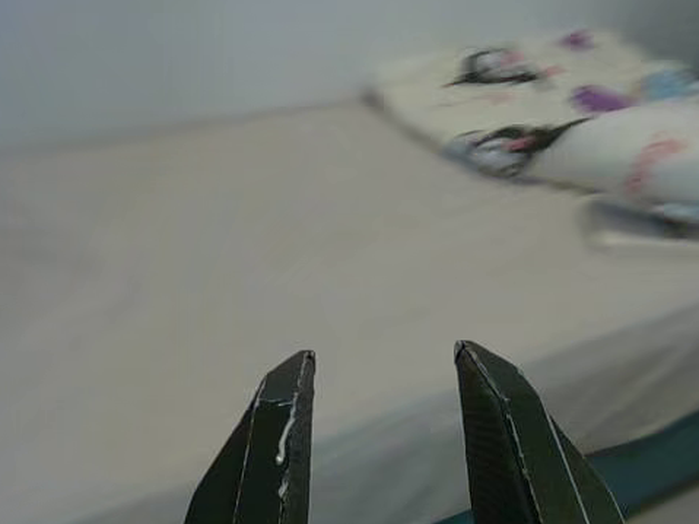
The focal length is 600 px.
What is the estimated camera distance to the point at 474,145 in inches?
38.32

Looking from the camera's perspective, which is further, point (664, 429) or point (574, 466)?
point (664, 429)

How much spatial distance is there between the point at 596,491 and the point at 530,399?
18 millimetres

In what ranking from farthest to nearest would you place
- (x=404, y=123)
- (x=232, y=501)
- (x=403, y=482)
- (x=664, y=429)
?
(x=404, y=123), (x=664, y=429), (x=403, y=482), (x=232, y=501)

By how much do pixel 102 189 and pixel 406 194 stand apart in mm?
480

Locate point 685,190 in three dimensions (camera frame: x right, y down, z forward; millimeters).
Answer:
(475, -101, 852)

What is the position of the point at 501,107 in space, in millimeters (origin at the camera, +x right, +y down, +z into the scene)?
(276, -282, 1097)

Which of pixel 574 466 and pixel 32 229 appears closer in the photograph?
pixel 574 466

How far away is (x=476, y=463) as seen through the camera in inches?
3.81

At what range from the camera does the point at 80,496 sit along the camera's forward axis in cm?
49.2

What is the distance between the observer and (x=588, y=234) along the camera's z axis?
0.805 m

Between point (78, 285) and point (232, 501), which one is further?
point (78, 285)

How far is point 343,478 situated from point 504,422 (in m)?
0.495

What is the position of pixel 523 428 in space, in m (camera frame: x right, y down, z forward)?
(0.024, 0.023, 0.084)

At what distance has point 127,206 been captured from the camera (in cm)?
89.7

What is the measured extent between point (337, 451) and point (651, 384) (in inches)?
14.51

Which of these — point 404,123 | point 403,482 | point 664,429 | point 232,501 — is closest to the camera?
point 232,501

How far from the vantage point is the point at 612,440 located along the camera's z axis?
68.2 centimetres

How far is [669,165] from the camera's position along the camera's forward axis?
2.797 ft

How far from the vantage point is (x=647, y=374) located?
2.127 ft

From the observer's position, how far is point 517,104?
1.098 m

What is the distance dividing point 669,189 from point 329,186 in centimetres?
49.6

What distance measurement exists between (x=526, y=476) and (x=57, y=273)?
81.7cm
